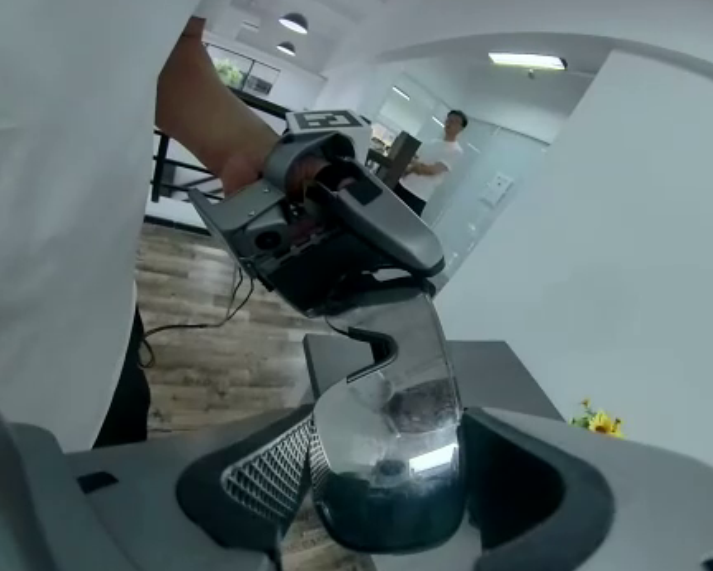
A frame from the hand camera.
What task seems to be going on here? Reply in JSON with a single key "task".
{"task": "handling a shiny, see-through curved piece with two grippers"}

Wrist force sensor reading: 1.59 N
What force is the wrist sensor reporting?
The wrist sensor is reporting a force of 1.59 N.

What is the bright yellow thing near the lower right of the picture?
It is a yellow flower.

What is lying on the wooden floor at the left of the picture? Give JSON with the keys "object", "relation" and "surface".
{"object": "black cable", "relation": "on", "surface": "wooden floor"}

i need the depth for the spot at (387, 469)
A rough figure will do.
0.1 m

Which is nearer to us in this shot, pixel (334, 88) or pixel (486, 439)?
pixel (486, 439)

